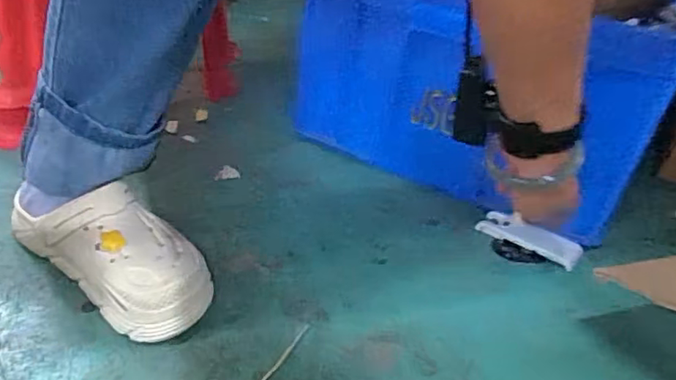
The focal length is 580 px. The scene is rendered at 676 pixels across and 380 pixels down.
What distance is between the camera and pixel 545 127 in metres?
0.45

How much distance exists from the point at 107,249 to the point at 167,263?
0.170ft

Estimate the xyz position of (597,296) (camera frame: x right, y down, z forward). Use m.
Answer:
(0.254, 0.106, 0.615)

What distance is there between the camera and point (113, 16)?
0.41m

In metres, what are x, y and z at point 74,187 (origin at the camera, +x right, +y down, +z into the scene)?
(-0.222, -0.002, 0.465)

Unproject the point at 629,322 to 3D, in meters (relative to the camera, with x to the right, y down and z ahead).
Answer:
(0.271, 0.125, 0.586)

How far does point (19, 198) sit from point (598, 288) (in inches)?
22.91

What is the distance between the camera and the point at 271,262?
59.6cm

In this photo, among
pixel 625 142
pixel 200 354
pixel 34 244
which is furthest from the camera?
pixel 625 142

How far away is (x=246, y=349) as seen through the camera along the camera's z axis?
47.8 centimetres

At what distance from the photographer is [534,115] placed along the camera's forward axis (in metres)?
0.44

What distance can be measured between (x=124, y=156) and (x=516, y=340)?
1.305ft

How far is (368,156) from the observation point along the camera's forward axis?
30.12 inches

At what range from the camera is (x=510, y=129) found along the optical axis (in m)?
0.49

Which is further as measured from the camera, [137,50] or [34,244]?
[34,244]

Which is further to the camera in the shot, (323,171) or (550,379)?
(323,171)

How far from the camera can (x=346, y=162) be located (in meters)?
0.77

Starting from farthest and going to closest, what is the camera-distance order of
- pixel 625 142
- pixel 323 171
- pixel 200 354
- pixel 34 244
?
pixel 323 171, pixel 625 142, pixel 34 244, pixel 200 354

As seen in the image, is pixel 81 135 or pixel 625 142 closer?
pixel 81 135

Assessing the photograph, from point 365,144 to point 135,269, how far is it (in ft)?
1.25

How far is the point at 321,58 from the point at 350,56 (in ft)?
0.13

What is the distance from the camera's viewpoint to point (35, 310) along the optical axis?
1.551 feet

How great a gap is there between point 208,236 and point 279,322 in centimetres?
14.6
